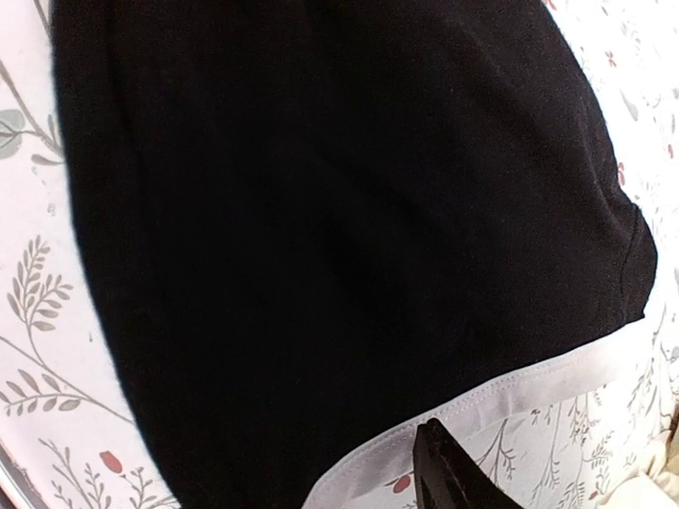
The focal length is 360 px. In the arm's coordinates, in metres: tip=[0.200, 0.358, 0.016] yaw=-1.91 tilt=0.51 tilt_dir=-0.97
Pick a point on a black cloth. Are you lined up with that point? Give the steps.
Black cloth: pixel (352, 211)
Going straight down, the gripper lands at: (339, 426)
Error right in the picture: about 0.004 m
Error up in the picture: about 0.063 m
Picture right, in the arm's axes = (cos(yaw), sin(yaw)) = (cos(-1.91), sin(-1.91)) = (-0.333, -0.943)
Picture up, in the arm's axes = (-sin(yaw), cos(yaw)) = (0.943, -0.333)
Move = error right * picture right + error up * picture up = 0.004 * (-0.333, -0.943) + 0.063 * (0.943, -0.333) = (0.058, -0.025) m
Goal = tip + move = (0.200, 0.358) + (0.058, -0.025) = (0.258, 0.333) m
Length of the move = sqrt(0.058^2 + (-0.025)^2) = 0.063 m
Lined up (within 0.02 m)? 0.063 >= 0.02, so no
